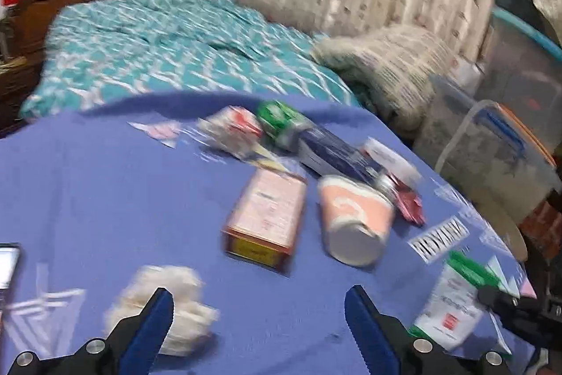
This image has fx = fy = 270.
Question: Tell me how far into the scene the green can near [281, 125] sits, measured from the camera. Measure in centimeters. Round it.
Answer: 36 cm.

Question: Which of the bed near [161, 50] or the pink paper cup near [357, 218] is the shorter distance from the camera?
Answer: The pink paper cup.

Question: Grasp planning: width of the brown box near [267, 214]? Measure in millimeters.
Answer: 58 mm.

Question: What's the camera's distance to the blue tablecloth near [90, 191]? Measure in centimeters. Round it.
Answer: 25 cm.

